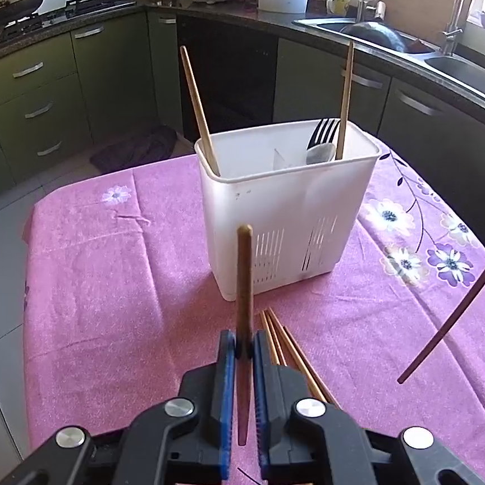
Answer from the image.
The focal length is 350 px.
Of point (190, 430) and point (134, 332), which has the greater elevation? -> Point (190, 430) is higher.
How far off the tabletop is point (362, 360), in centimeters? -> It's 0.0 centimetres up.
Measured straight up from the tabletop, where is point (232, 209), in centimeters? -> It's 13.0 centimetres up.
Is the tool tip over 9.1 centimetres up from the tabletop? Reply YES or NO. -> YES
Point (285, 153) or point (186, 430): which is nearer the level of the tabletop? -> It's point (285, 153).
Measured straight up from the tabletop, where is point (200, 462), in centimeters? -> It's 21.6 centimetres up.
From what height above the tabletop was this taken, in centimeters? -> The camera is at 29.7 centimetres.
